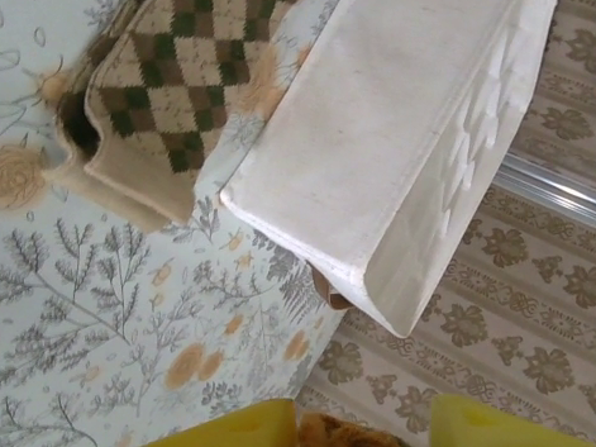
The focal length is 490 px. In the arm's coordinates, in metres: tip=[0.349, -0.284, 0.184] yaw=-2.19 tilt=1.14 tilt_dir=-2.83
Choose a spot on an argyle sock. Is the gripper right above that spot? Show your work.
Argyle sock: at (199, 62)
Where the gripper would land: (364, 420)
Gap right in the image ≈ 0.114 m, after correcting for the viewing angle (in raw pixels, the point is left of the landing spot)
Gap up in the image ≈ -0.055 m, after correcting for the viewing angle (in raw pixels, the point is above the landing spot)
Image right, in the arm's axes = (cos(yaw), sin(yaw)) = (cos(-2.19), sin(-2.19)) = (-0.580, -0.814)
Image up, in the arm's axes = (-sin(yaw), cos(yaw)) = (0.814, -0.580)
Move = gap right × image right + gap up × image up = 0.114 × (-0.580, -0.814) + (-0.055) × (0.814, -0.580) = (-0.111, -0.061) m
Goal = tip + move = (0.349, -0.284) + (-0.111, -0.061) = (0.238, -0.345) m
Length of the move = √((-0.111)² + (-0.061)²) = 0.127 m
Lined up (within 0.02 m)? 0.127 ≥ 0.02, so no
